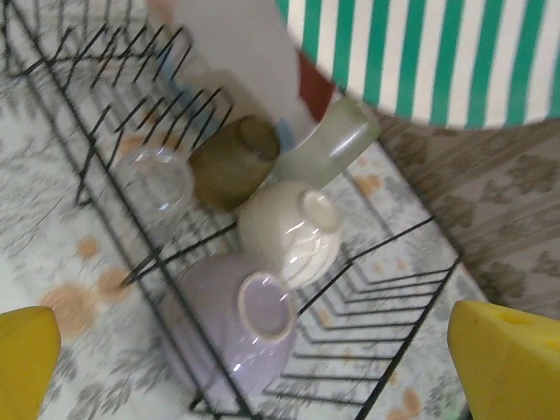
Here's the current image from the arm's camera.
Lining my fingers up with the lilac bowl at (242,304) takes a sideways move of 0.4 cm left.
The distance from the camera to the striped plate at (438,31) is 21.6 cm.
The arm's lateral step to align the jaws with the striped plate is 10.7 cm right.
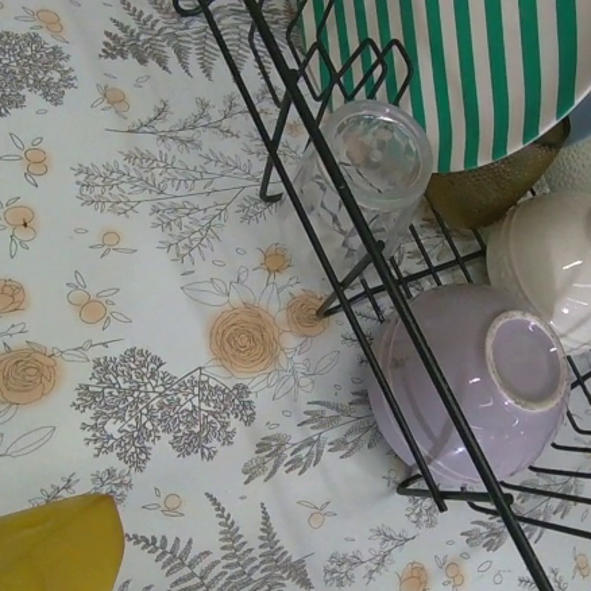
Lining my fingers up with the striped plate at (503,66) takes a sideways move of 6.8 cm right.
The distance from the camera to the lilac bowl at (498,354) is 25.2 cm.
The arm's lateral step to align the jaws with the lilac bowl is 6.1 cm right.
